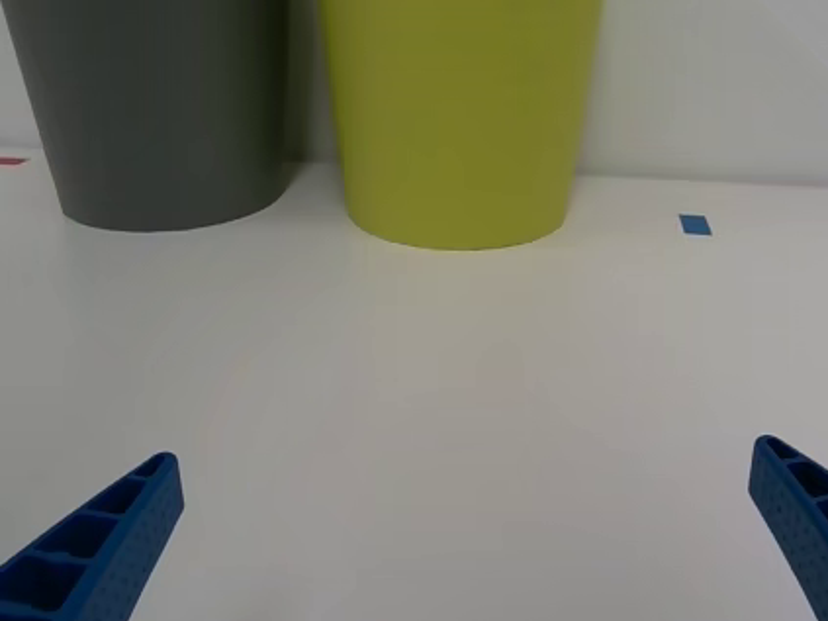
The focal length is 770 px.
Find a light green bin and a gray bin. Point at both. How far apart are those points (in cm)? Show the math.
Light green bin: at (464, 46), depth ~ 43.2 cm
Gray bin: at (151, 38), depth ~ 44.9 cm
Gap in the image plane ~ 18.4 cm
Depth gap = 44.9 - 43.2 = 1.7 cm
Straight-line distance = sqrt(gap in the image plane**2 + depth gap**2) = sqrt(18.4**2 + 1.7**2) = 18.5 cm
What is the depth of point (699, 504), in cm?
28.0
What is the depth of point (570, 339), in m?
0.391
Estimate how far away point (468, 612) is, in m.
0.234
